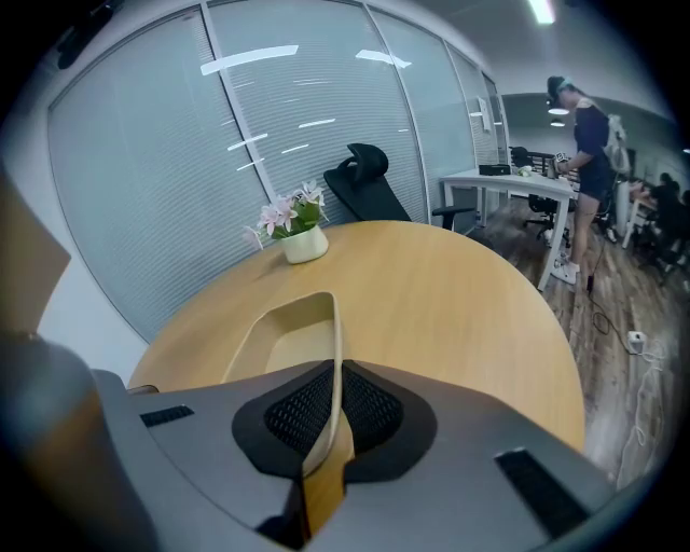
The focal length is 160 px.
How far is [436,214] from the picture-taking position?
0.809m

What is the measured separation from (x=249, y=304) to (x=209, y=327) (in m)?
0.117

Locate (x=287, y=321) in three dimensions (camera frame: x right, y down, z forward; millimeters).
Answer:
(-66, 49, 179)

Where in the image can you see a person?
(588,134)

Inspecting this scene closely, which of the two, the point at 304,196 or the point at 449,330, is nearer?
the point at 449,330

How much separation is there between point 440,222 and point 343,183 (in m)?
1.143

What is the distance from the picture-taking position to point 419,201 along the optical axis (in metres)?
1.102

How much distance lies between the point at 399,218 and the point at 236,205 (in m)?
0.794

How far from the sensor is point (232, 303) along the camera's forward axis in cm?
36.5

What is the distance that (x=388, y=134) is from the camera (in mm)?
782

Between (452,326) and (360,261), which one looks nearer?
(452,326)

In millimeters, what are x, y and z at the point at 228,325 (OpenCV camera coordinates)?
(-243, 95, 292)

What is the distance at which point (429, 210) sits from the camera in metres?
1.170

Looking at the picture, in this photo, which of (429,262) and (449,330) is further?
(429,262)

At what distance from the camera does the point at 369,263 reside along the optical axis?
1.056 ft

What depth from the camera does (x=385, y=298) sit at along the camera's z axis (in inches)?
8.96

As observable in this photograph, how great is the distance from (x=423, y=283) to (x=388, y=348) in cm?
11.8

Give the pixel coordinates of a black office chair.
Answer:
(367, 178)

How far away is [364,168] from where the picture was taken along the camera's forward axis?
0.569 metres
